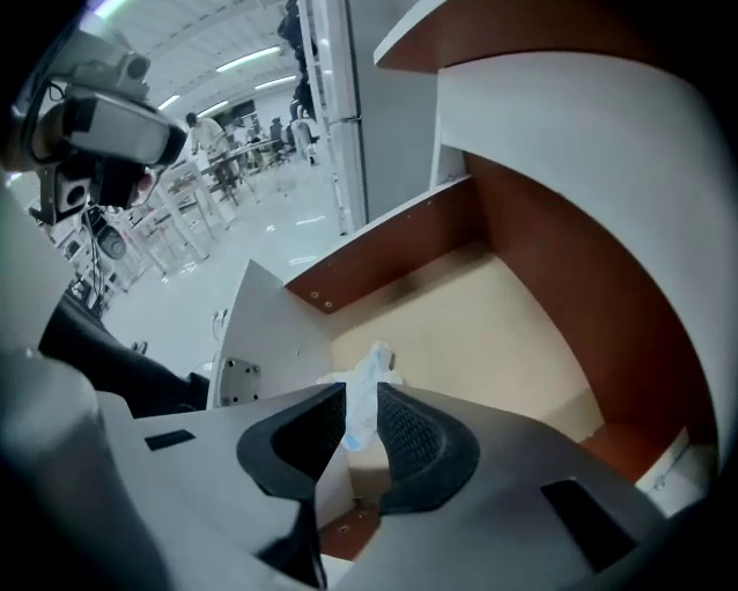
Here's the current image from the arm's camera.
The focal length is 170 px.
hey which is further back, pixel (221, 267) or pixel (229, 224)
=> pixel (229, 224)
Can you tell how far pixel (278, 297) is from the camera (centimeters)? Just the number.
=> 21.3
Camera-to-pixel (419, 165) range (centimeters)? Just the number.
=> 46.7
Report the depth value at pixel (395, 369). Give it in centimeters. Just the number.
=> 20.2
